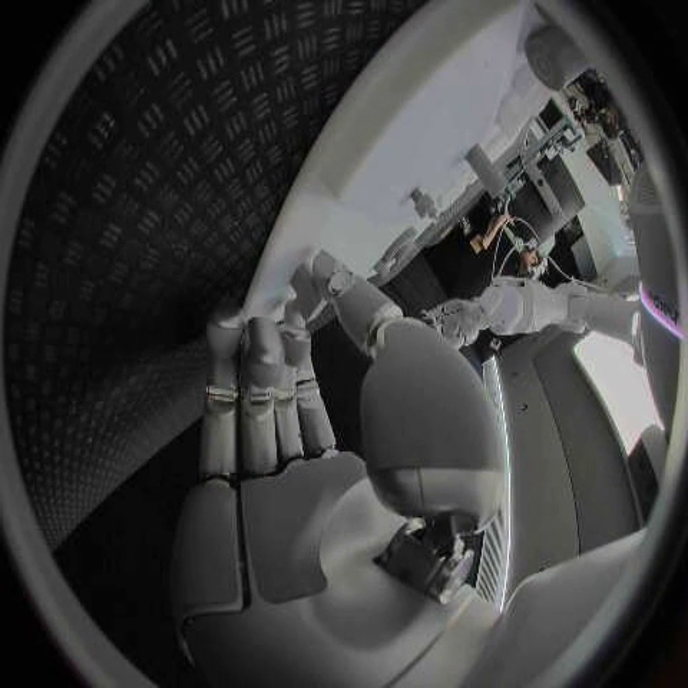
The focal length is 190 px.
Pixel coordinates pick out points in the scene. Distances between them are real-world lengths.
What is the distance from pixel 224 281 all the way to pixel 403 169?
94 millimetres

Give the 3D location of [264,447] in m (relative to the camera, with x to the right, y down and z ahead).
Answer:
(-0.033, 0.038, 0.080)

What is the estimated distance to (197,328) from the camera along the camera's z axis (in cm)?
8.7

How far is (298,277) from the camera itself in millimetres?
124

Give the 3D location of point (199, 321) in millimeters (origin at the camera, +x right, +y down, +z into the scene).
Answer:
(-71, -9, 85)

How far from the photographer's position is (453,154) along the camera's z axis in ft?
0.307

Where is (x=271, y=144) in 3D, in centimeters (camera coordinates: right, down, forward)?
(-2.1, -5.0, 4.7)

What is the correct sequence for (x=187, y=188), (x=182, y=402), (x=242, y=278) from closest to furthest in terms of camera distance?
(x=187, y=188) < (x=242, y=278) < (x=182, y=402)

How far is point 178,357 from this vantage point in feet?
0.289

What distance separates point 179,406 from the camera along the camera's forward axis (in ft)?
0.426

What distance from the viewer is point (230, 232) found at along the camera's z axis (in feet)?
0.206

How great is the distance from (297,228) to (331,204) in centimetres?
2.0

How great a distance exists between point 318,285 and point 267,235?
0.041 metres

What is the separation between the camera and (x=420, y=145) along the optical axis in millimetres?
65

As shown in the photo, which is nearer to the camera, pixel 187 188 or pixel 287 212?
pixel 187 188

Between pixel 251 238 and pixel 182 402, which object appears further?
pixel 182 402

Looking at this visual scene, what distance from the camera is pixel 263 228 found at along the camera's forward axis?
0.075 metres

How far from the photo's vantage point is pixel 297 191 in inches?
2.63

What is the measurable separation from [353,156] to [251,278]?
0.070 meters

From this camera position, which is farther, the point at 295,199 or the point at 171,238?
the point at 295,199

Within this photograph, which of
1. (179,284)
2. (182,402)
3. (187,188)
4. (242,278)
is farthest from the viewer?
(182,402)

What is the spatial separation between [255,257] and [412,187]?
0.097 m

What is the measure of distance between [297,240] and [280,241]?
0.040ft
